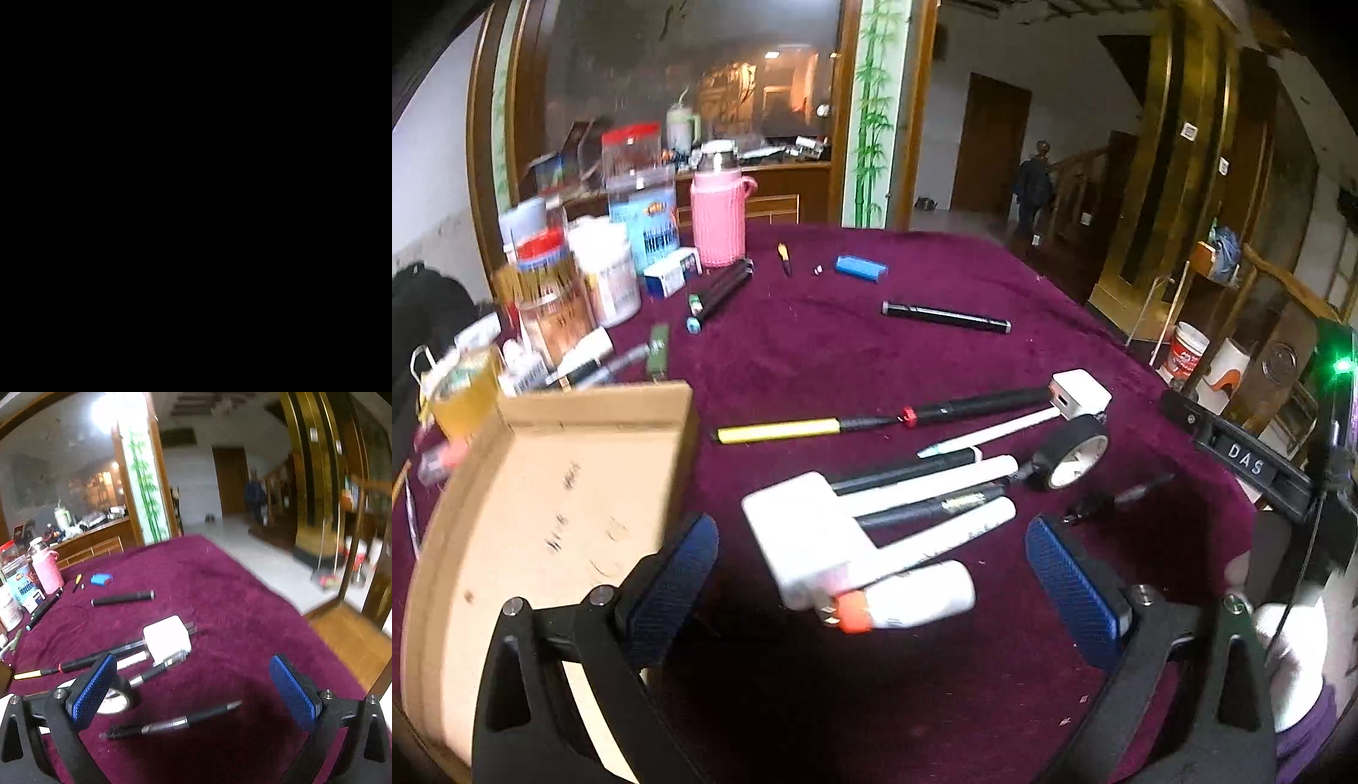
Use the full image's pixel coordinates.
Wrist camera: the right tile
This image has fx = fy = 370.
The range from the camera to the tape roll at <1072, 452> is 20.4 cm.
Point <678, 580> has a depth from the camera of 8.1 cm.
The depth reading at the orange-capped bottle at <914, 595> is 15.9 cm.
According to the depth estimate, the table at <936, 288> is 46.9 cm from the camera.
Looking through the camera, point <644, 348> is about 30.5 cm away.
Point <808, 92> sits 92.4 cm from the camera.
